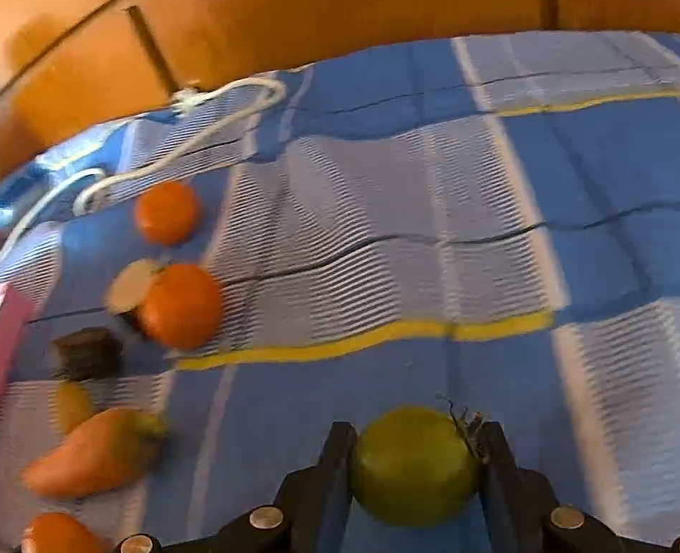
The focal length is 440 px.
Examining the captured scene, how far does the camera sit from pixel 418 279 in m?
0.173

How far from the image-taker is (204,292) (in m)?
0.184

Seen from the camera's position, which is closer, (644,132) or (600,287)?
(600,287)

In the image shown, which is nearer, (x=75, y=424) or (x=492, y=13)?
(x=75, y=424)

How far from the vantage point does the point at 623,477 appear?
93 millimetres

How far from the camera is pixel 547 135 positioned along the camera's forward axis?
21.2 centimetres

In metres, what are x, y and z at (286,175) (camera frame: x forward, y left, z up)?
(0.261, 0.034, 0.061)

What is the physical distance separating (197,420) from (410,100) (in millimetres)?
235

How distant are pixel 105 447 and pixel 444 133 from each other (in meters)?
0.231

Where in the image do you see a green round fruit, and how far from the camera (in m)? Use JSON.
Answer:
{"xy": [414, 476], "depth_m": 0.091}

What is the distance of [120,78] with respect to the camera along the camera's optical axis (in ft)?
1.336

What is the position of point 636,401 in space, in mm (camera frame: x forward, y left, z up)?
(107, -89, -37)

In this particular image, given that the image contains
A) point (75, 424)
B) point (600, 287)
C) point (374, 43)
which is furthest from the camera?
point (374, 43)

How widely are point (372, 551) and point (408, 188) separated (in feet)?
0.546

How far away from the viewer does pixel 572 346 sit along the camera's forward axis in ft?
0.426

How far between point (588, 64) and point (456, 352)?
0.256 m

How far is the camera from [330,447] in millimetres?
102

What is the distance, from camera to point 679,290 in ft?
0.411
